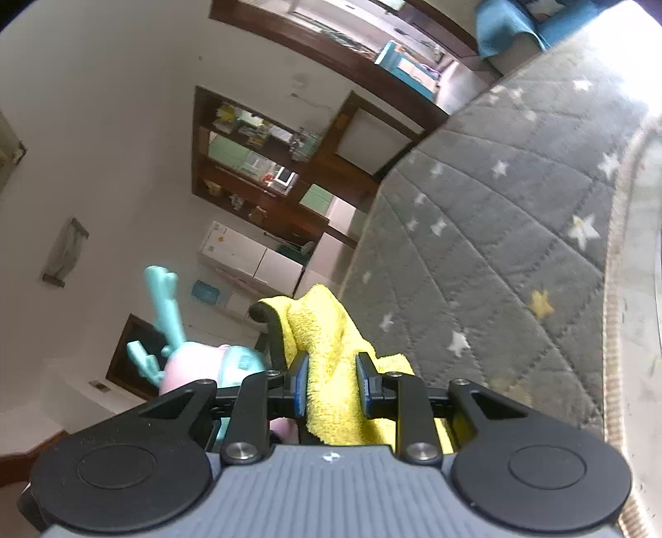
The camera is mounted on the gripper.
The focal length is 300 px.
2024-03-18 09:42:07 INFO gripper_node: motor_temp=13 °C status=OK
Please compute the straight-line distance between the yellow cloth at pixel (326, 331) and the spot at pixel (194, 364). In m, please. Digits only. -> 0.1
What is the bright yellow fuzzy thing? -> It is a cloth, like a small towel.
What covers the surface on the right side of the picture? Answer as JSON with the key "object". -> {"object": "grey quilted fabric"}
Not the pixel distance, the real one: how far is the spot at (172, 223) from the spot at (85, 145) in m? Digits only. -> 2.2
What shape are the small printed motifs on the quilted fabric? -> They are star-shaped.
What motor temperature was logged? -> The logged motor temperature was 13 °C.
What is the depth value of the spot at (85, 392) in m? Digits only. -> 3.1
